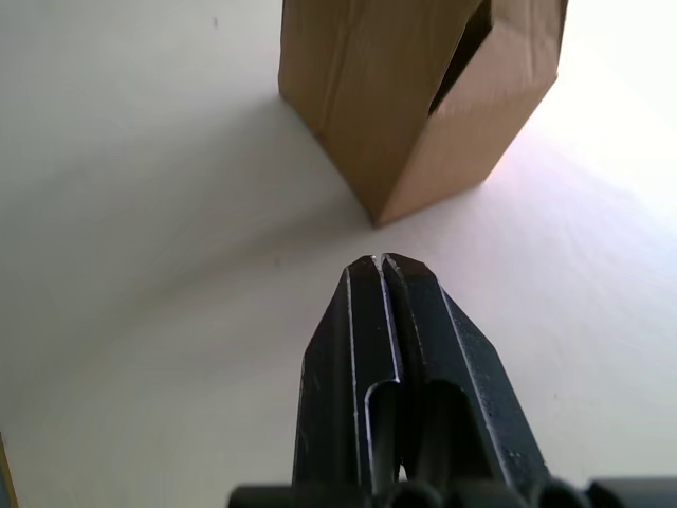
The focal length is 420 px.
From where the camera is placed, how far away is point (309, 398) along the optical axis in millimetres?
61

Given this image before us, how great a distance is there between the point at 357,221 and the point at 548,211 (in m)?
0.091

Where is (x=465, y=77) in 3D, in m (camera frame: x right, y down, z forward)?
(0.041, -0.058, 0.132)

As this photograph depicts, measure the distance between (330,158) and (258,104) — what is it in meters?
0.048

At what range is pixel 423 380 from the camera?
60 mm

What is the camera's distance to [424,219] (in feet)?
0.608

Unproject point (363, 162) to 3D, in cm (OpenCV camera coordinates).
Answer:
(1.0, -4.1, 17.8)

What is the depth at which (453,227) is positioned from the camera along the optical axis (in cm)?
18.4

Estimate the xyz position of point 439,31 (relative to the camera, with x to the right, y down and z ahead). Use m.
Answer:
(0.030, -0.068, 0.123)

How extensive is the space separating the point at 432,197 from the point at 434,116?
5.2 cm

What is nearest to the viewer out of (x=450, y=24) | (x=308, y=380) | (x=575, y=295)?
(x=308, y=380)

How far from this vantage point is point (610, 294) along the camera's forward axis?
6.87 inches

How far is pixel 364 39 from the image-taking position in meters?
0.148

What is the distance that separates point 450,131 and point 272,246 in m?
0.080

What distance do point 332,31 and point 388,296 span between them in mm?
129

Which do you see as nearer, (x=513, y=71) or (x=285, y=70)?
(x=513, y=71)

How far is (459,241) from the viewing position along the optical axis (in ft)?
0.592

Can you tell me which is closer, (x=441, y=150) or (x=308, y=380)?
(x=308, y=380)

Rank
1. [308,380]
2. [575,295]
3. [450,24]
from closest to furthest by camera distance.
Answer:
[308,380], [450,24], [575,295]

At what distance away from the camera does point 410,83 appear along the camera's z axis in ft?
0.453

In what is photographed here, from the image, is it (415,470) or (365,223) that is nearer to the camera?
(415,470)

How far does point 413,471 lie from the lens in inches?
2.54

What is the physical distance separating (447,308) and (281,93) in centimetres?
17.8
